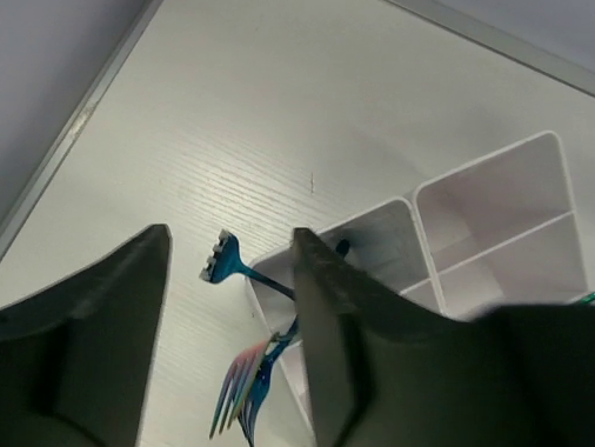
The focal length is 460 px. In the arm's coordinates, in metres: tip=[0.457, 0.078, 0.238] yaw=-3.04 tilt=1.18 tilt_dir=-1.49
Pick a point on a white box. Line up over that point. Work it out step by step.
White box: pixel (499, 189)
Spot straight below the gripper: (225, 259)
Error right in the image ≈ 0.177 m
Error up in the image ≈ 0.056 m
Image right, in the arm's axes = (cos(yaw), sin(yaw)) = (cos(-3.04), sin(-3.04)) = (-0.995, -0.101)
Image up, in the arm's axes = (-sin(yaw), cos(yaw)) = (0.101, -0.995)
Move = error right × image right + error up × image up = 0.177 × (-0.995, -0.101) + 0.056 × (0.101, -0.995) = (-0.170, -0.074) m
Target = tip + move = (0.457, 0.078) + (-0.170, -0.074) = (0.287, 0.004) m
Length of the move = √((-0.170)² + (-0.074)²) = 0.185 m
Already lined up (within 0.02 m)? 0.185 ≥ 0.02, so no
